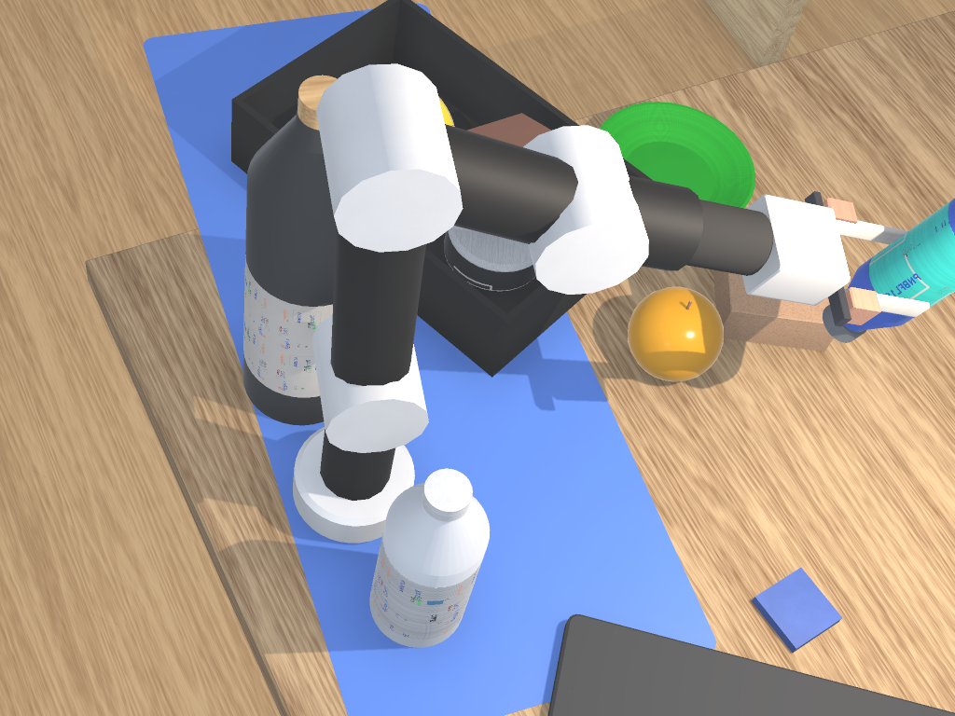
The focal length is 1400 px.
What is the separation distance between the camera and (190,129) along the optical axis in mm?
1206

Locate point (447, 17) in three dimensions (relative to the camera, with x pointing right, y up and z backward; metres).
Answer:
(-0.051, 0.573, -2.349)

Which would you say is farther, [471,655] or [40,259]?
[40,259]

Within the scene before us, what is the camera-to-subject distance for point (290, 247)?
34.76 inches

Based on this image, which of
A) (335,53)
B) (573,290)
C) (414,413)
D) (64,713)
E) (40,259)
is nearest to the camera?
(573,290)

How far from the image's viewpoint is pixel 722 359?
1155 mm

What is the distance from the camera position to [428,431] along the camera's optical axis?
3.523 ft

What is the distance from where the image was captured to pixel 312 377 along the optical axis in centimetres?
100.5

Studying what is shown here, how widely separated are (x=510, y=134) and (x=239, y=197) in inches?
9.21

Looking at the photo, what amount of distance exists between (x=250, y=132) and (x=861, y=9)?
5.560 feet

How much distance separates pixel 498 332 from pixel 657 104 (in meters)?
0.336

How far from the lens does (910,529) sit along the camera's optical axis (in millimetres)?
1090

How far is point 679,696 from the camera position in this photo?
3.186 feet

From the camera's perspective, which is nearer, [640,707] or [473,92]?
[640,707]

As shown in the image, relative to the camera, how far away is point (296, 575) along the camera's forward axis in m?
0.992

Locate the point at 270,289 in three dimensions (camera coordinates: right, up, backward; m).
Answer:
(-0.137, 0.046, -0.928)

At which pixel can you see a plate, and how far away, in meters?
(685,150), 1.276 meters

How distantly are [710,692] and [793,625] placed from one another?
0.089 m
